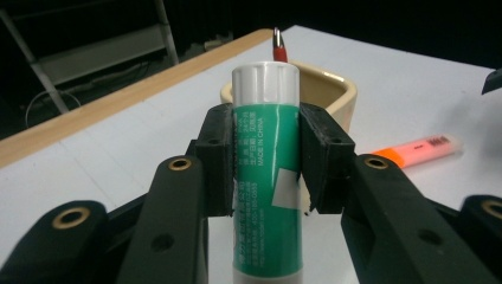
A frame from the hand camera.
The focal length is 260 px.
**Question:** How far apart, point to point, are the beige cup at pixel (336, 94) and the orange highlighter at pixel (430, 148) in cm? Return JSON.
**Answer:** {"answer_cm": 14.3}

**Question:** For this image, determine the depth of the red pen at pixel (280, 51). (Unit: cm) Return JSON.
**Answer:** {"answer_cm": 20.3}

